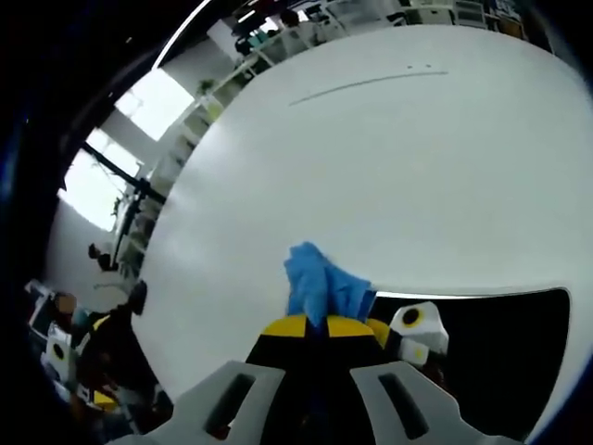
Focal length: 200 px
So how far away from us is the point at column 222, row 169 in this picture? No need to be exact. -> 342 millimetres.
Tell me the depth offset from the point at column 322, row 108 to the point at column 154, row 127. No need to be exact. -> 2633 millimetres.
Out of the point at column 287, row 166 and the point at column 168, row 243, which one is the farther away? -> The point at column 168, row 243.
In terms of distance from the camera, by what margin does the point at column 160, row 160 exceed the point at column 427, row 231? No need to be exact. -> 3061 millimetres.
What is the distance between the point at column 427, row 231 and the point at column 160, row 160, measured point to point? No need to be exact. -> 4727 millimetres.
